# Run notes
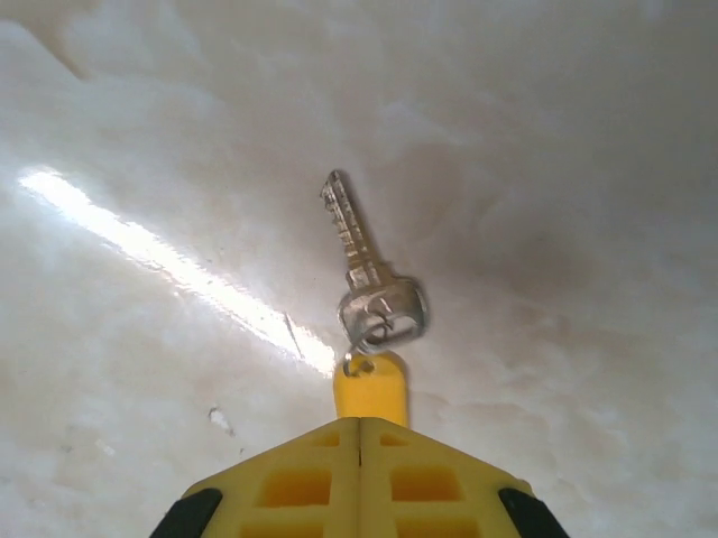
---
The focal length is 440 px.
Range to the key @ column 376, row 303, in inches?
approximately 5.0 inches

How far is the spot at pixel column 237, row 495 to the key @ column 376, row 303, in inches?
approximately 2.9 inches

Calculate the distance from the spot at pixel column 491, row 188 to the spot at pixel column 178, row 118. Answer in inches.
approximately 3.2 inches

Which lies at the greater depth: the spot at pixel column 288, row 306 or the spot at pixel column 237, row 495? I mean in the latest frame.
the spot at pixel column 288, row 306

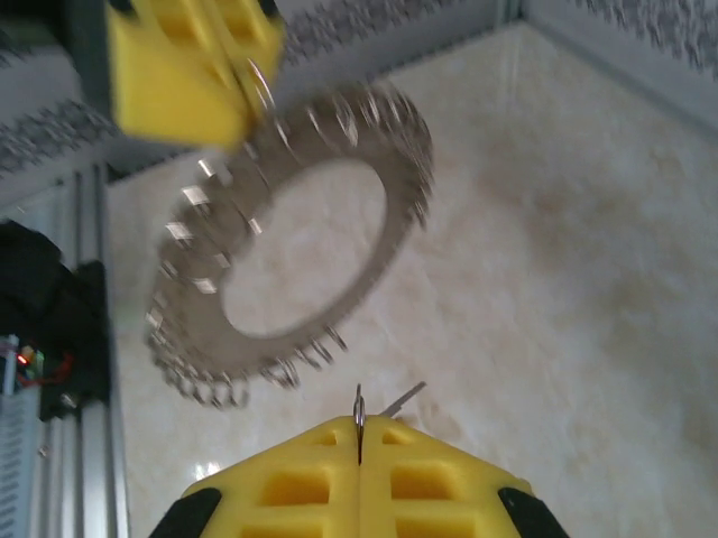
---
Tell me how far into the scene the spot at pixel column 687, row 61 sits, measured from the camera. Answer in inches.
approximately 21.0 inches

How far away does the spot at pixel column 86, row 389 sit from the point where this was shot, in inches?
approximately 17.5 inches

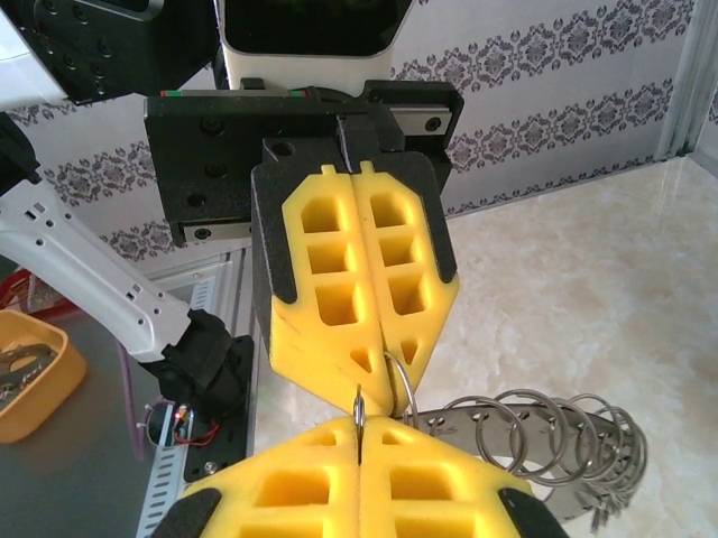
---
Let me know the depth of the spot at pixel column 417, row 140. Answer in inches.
approximately 6.3 inches

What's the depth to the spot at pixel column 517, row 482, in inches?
approximately 2.5 inches

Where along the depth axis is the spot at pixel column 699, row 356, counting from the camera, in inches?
approximately 18.3 inches

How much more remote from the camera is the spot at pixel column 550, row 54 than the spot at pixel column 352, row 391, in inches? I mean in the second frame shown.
approximately 9.8 inches

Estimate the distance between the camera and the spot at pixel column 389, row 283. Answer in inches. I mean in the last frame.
approximately 4.5 inches

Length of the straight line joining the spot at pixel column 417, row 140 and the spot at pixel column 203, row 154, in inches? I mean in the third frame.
approximately 3.0 inches

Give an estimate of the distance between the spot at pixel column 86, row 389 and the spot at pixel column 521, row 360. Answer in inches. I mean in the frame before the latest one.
approximately 16.8 inches

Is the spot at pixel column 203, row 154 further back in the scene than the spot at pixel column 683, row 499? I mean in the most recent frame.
no

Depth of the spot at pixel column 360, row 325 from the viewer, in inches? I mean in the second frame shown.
approximately 17.6 inches

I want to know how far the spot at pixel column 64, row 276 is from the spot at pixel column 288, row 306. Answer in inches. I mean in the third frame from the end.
approximately 2.6 inches

